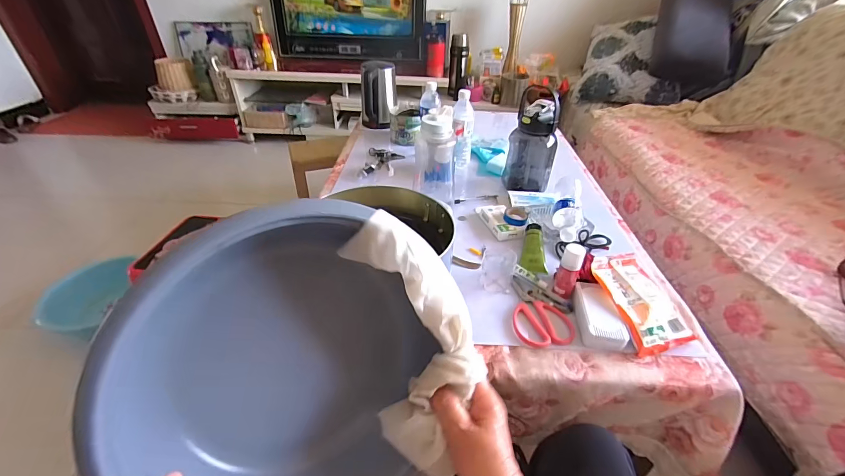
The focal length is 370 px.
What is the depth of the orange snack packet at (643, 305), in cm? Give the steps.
Edges: (614, 255), (668, 349)
Real size ≈ 19.6 cm
Size in the image = √((668 − 614)² + (349 − 255)²) = 108 px
Distance = focal length × real size ÷ size in the image = 370 × 19.6 ÷ 108 = 67.1 cm
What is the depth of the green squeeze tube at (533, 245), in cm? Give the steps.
Edges: (530, 223), (536, 274)
Real size ≈ 11.2 cm
Size in the image = √((536 − 530)² + (274 − 223)²) = 51 px
Distance = focal length × real size ÷ size in the image = 370 × 11.2 ÷ 51 = 81.3 cm
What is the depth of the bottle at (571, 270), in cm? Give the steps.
Edges: (578, 243), (559, 295)
Real size ≈ 10.0 cm
Size in the image = √((578 − 559)² + (295 − 243)²) = 55 px
Distance = focal length × real size ÷ size in the image = 370 × 10.0 ÷ 55 = 67.3 cm
